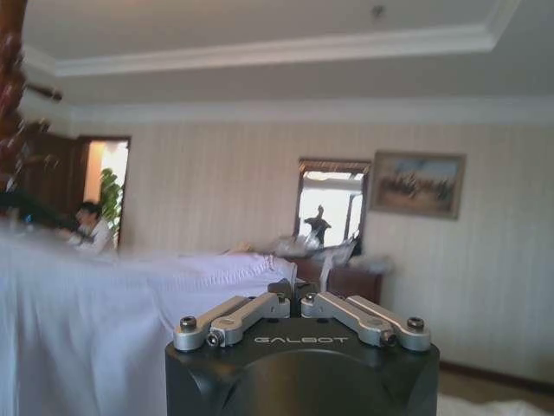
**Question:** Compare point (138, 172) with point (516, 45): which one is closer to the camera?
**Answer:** point (516, 45)

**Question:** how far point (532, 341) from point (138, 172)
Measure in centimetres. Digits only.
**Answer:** 456

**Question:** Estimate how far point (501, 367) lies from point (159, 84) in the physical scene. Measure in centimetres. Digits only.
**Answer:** 423

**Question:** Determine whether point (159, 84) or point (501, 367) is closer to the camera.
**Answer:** point (501, 367)

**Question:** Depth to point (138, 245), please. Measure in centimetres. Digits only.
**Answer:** 437

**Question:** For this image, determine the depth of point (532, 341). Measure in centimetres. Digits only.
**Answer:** 291

